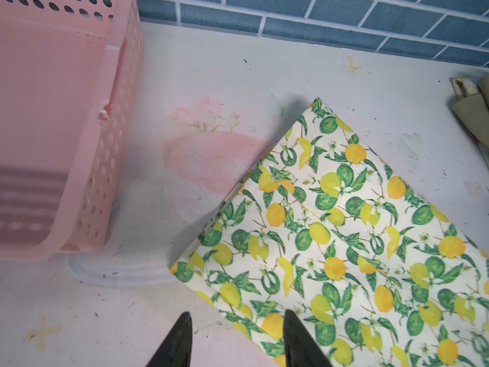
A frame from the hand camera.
Suppose two grippers wait at opposite side edges of the image. Which one, right or left, has the shorter reach to the pink basket at pixel (46, 62)?
left
Would shoving the pink basket at pixel (46, 62) leftward bring it closer to the middle of the picture?
no
